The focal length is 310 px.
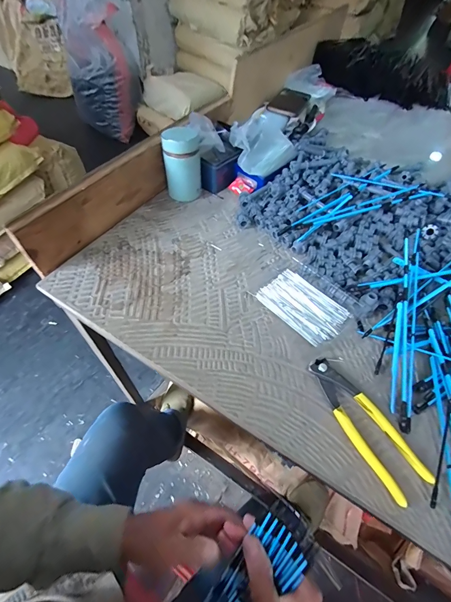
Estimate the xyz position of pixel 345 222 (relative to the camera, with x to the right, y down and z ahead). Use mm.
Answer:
(204, -134, 531)

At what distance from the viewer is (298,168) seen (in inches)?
23.34

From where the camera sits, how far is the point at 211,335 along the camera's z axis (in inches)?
17.03

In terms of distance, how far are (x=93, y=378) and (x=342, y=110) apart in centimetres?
118.6

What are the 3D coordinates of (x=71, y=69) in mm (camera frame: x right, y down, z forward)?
(-992, -1484, 2012)

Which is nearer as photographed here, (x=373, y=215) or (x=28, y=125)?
(x=373, y=215)

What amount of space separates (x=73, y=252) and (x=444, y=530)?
0.588 meters

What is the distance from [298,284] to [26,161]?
4.185 ft

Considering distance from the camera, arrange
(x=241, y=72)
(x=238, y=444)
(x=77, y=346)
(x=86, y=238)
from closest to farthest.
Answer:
(x=86, y=238)
(x=241, y=72)
(x=238, y=444)
(x=77, y=346)

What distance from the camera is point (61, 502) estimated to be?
0.331m

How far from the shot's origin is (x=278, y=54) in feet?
2.390

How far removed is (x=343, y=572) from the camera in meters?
0.834

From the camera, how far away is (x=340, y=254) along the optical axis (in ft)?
1.652

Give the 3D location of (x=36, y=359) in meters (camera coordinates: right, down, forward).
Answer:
(-0.721, 0.223, 1.195)

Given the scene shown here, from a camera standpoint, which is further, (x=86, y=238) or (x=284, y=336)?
(x=86, y=238)

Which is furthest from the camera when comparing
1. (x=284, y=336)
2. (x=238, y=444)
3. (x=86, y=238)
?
(x=238, y=444)

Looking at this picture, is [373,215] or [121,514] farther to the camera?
[373,215]

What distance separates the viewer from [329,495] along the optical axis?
807 mm

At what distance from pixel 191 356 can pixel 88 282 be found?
0.206m

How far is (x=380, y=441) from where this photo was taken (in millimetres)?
352

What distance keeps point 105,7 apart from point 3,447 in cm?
207.6

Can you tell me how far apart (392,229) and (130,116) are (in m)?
2.133

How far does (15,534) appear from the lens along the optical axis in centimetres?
29.7
